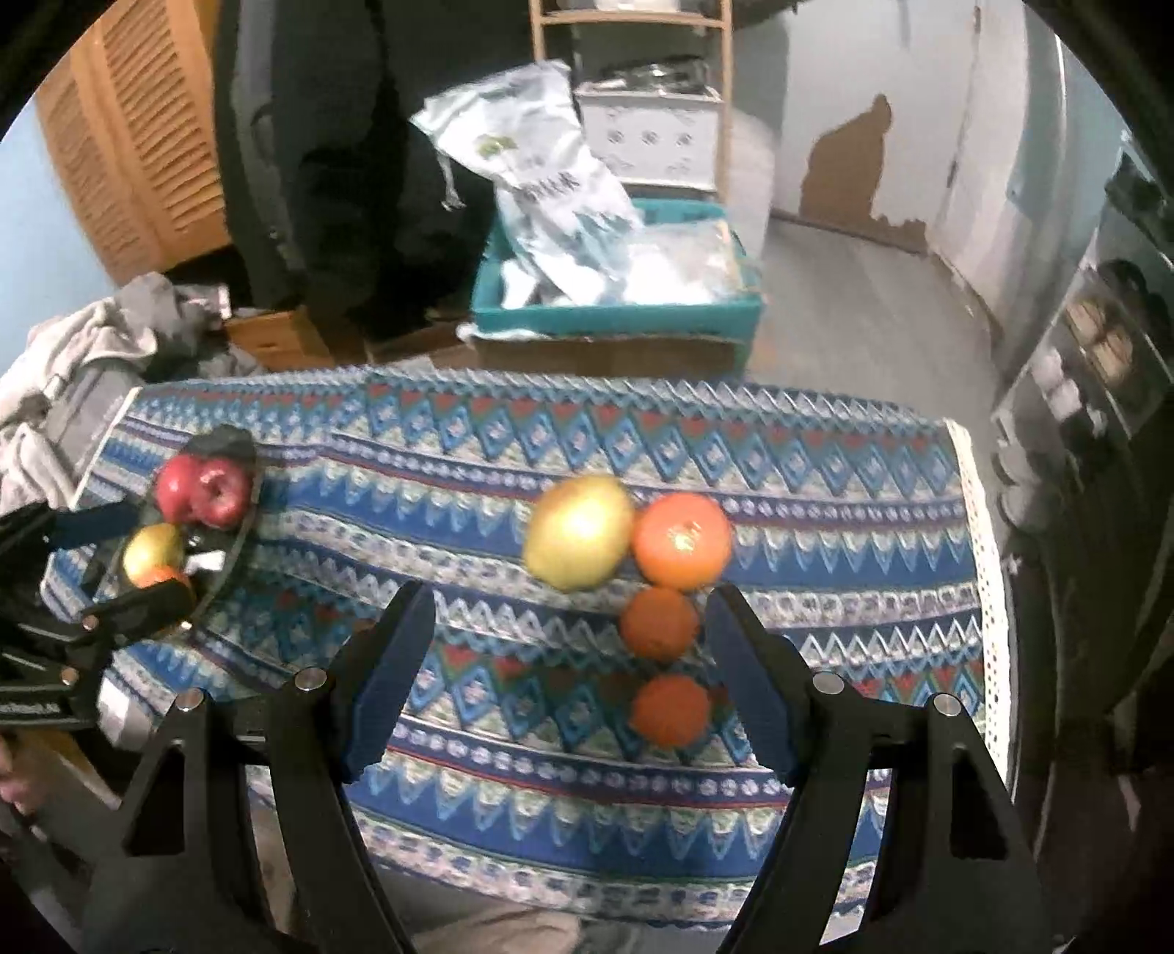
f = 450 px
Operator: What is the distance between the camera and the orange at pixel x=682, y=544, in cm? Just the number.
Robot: 27.2
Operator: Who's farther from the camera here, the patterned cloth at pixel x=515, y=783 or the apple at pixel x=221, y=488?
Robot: apple
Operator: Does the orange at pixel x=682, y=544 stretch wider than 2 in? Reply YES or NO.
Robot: YES
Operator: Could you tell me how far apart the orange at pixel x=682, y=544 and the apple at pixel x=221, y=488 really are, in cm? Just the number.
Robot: 39.3
